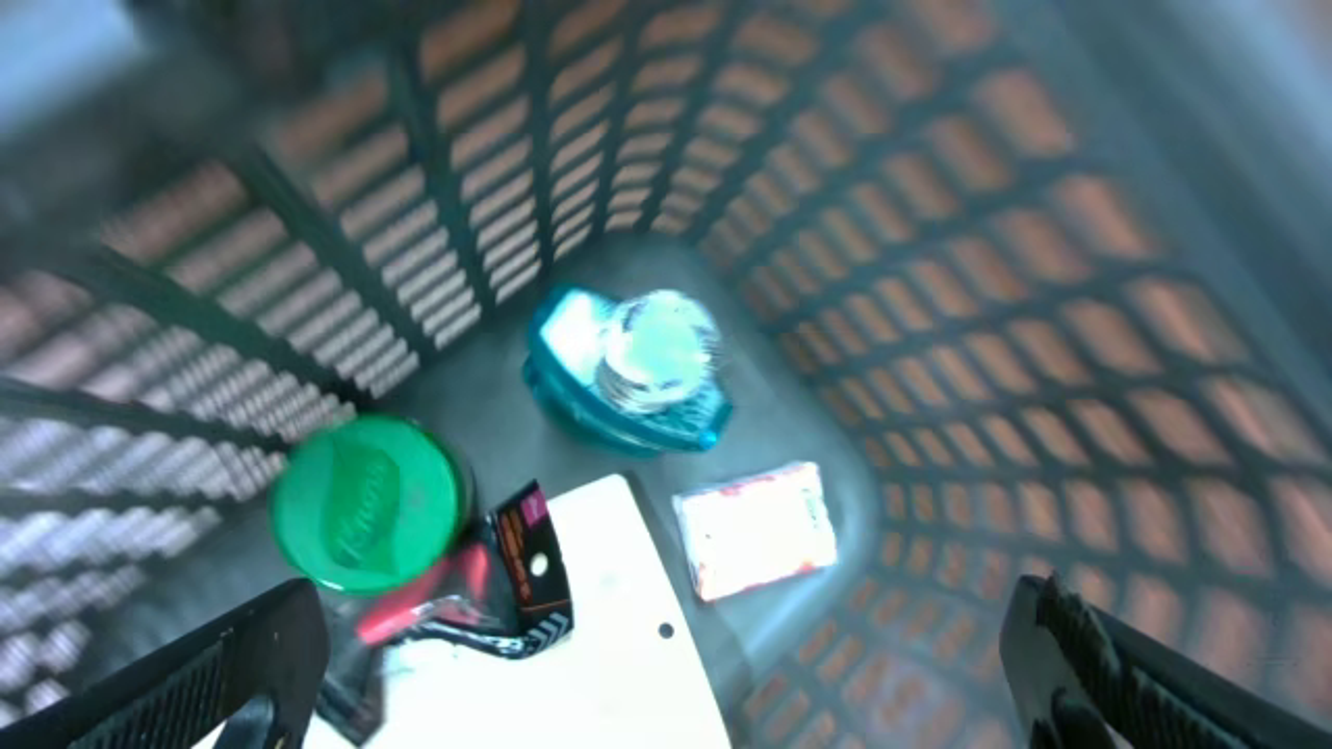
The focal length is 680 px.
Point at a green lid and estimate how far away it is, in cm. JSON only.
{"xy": [367, 496], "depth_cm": 25.0}
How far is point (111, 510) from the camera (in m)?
0.23
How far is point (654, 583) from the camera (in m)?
0.33
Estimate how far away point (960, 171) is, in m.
0.20
